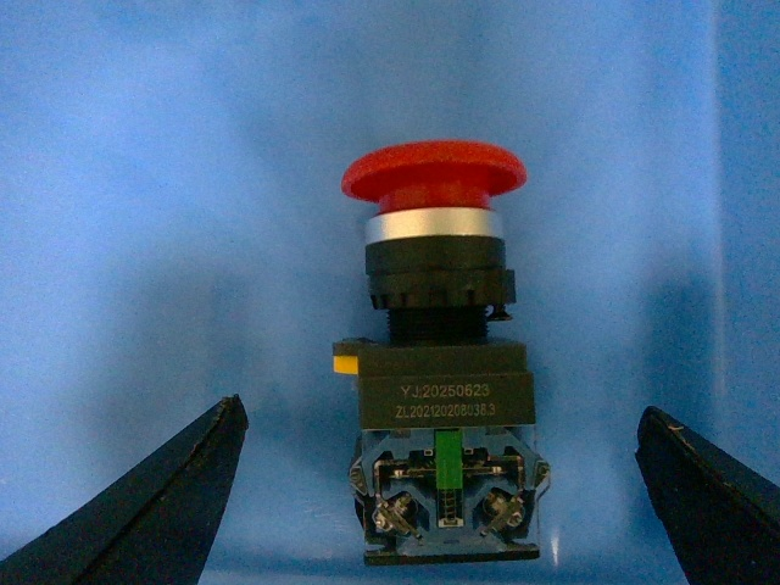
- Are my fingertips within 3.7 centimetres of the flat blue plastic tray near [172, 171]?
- No.
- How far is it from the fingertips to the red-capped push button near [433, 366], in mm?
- 16 millimetres.
